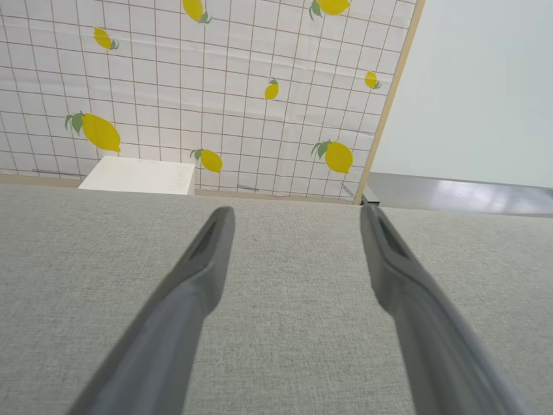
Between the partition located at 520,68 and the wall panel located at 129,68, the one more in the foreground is the wall panel.
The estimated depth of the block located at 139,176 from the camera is 73.2 cm.
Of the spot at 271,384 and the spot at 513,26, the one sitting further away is the spot at 513,26.
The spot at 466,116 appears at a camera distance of 100.1 cm.
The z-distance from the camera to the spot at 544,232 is 37.1 cm.
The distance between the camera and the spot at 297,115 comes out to 76.3 cm.
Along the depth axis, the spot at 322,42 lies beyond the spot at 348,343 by 47.8 cm.
